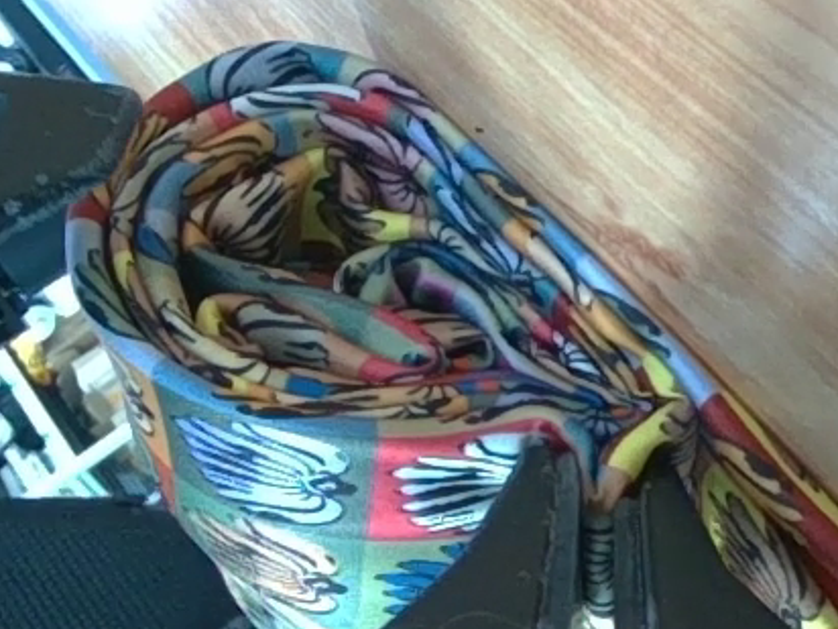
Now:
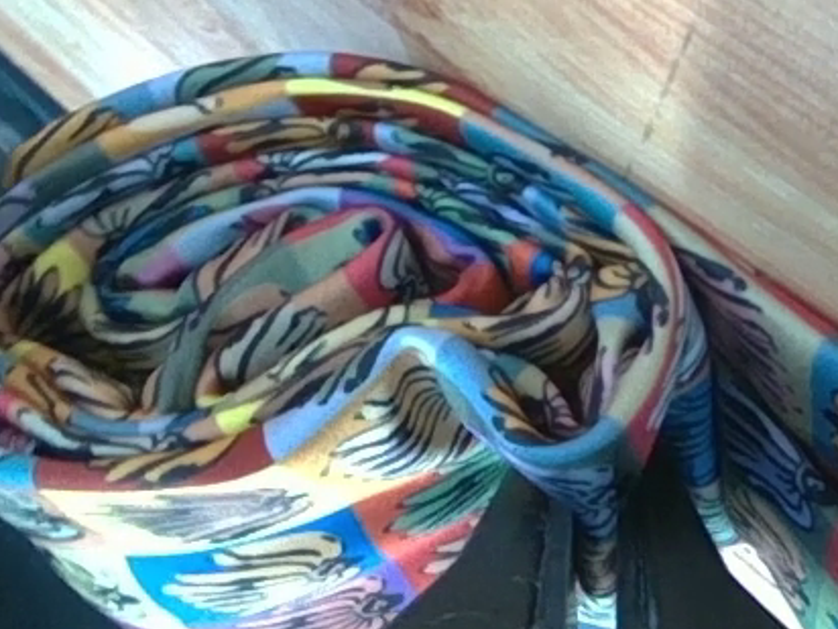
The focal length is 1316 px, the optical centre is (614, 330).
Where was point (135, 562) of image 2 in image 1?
out of view
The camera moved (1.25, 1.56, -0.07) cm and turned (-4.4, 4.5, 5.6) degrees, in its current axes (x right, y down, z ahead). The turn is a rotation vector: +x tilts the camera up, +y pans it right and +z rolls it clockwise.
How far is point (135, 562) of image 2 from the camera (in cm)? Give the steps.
In image 1: out of view, so can't triangulate
Depth by eye ≈ 13.0 cm
